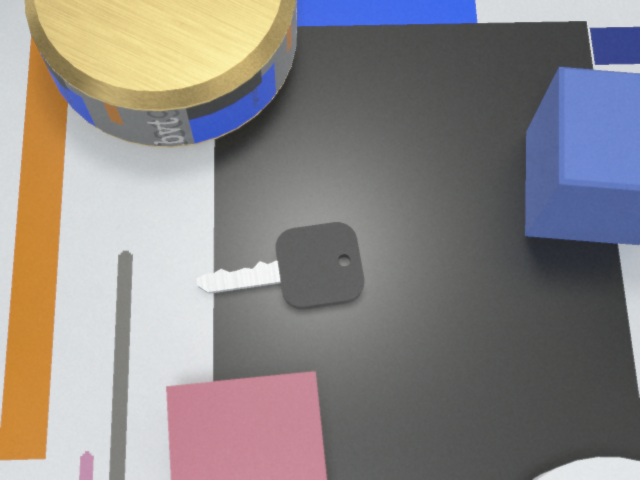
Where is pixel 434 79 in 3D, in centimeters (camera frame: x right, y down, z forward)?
(3.9, -5.5, 32.5)

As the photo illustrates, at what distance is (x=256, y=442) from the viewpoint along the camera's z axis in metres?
0.257

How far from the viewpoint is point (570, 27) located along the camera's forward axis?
33.3 cm

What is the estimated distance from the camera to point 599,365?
0.963 feet

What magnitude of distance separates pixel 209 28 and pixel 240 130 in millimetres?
40

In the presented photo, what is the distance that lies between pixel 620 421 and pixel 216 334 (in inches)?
4.94

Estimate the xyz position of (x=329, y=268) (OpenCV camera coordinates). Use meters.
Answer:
(0.003, 0.009, 0.299)

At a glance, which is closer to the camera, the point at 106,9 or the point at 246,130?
the point at 106,9

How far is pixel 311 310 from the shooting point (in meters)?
0.298

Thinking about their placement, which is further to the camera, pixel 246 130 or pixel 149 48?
pixel 246 130

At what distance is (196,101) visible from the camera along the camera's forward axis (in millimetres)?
286

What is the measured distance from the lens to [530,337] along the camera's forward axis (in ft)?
0.971

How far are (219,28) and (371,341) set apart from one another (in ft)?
0.349

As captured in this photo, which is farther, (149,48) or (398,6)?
(398,6)

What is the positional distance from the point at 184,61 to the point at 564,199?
11.9cm

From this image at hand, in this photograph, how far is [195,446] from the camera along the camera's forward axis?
256 mm

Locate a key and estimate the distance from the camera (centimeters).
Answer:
(303, 268), 29.9 centimeters

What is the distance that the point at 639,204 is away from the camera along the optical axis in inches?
10.78
